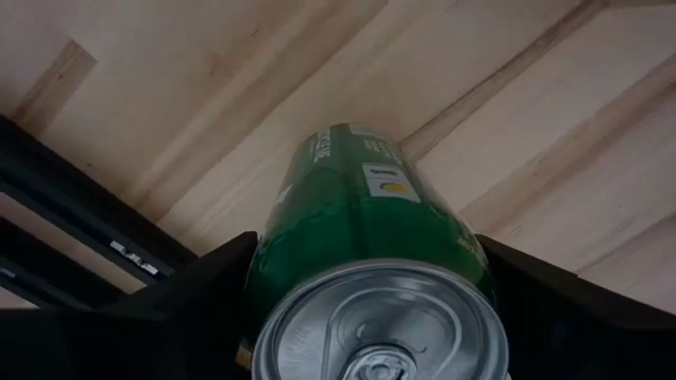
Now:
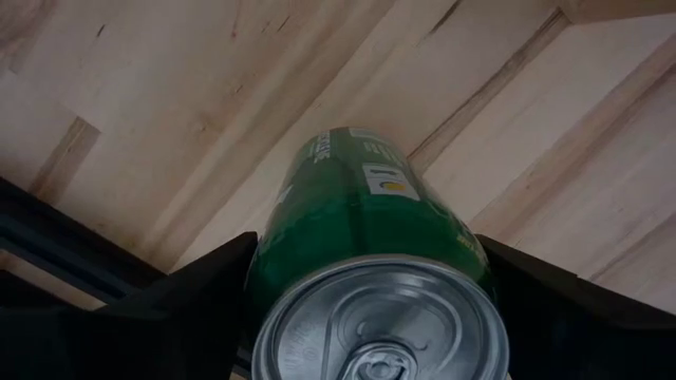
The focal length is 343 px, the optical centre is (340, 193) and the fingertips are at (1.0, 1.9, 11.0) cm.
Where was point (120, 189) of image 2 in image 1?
[114, 127]
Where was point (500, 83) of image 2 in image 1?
[525, 62]
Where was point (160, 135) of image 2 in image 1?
[162, 73]
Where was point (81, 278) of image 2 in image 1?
[65, 218]
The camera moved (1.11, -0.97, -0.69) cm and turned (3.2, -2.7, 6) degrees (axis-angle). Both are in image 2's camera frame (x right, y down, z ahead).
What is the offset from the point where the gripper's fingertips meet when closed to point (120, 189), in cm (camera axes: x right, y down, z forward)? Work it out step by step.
Match in image 1: (114, 127)
Lens distortion: small
Without the rotation = (114, 127) rotated by (-3.2, 2.7, -6) degrees = (134, 170)
Shift in y = 170 - 189 = -19 px
Pixels from centre = 170 - 193 = -23 px
Depth = (focal length * move down - pixels from centre * move ahead) / shift = (343 * (-0.97) - (-23) * (-0.69)) / (-19) = (-332.71 - 15.87) / (-19) = -348.58 / (-19) = 18.3 cm
Right of the camera = (x - centre x) * depth / focal length = (120 - 340) * 18.3 / 343 = -11.7 cm
Down from the camera = (y - centre y) * depth / focal length = (189 - 193) * 18.3 / 343 = -0.2 cm
Offset = (right, down, depth) - fingertips = (-11.7, -0.2, 18.3) - (1.0, 1.9, 11.0) = (-12.7, -2.1, 7.3) cm
Between the fingers? no
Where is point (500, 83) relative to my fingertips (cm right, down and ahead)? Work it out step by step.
Match in image 1: (525, 62)
Lens distortion: small
Without the rotation = (525, 62) rotated by (-3.2, 2.7, -6) degrees = (528, 61)
Shift in x = 528 - 500 = 28 px
Pixels from centre = 528 - 340 = 188 px
Depth = (focal length * move right - pixels from centre * move ahead) / shift = (343 * 1.11 - 188 * (-0.69)) / 28 = (380.73 - (-129.72)) / 28 = 510.45 / 28 = 18.2 cm
Right of the camera = (x - centre x) * depth / focal length = (500 - 340) * 18.2 / 343 = 8.5 cm
Down from the camera = (y - centre y) * depth / focal length = (83 - 193) * 18.2 / 343 = -5.8 cm
Offset = (right, down, depth) - fingertips = (8.5, -5.8, 18.2) - (1.0, 1.9, 11.0) = (7.5, -7.7, 7.2) cm
Between the fingers? no
